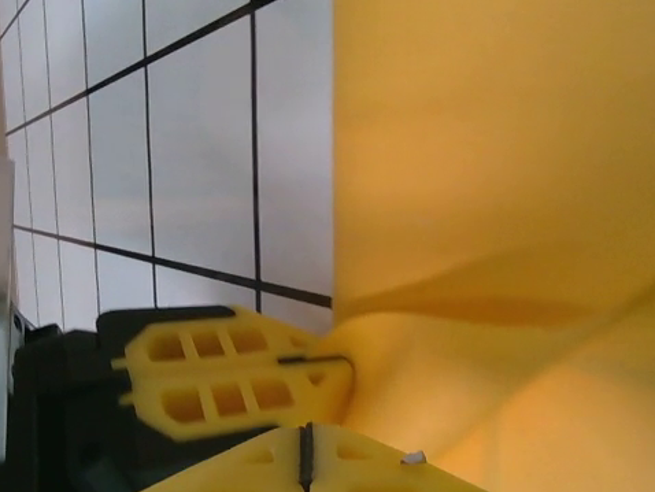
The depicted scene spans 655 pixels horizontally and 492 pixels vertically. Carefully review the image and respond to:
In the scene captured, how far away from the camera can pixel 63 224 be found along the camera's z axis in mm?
414

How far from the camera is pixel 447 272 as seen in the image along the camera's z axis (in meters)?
0.135

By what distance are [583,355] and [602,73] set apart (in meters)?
0.055

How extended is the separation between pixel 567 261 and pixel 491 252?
0.70 inches

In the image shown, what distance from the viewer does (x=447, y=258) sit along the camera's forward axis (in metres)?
0.135

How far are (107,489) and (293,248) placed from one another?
0.095 metres

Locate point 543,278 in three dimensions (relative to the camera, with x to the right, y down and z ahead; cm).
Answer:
(4.5, 0.7, 11.6)

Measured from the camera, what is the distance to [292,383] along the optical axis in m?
0.143

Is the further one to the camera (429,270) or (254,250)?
(254,250)

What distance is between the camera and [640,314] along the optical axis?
10.2 centimetres

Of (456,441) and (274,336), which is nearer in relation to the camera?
(456,441)

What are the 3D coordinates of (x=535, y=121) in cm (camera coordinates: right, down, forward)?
(4.3, -2.6, 11.5)

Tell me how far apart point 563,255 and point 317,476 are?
0.230ft

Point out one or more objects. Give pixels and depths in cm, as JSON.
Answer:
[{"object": "curled paper", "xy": [530, 169], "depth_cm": 11.6}]

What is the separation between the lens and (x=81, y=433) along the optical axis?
0.118 meters

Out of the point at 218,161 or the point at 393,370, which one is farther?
the point at 218,161

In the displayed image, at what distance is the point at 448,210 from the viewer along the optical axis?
133 millimetres

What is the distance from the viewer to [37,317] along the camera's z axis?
1.687ft
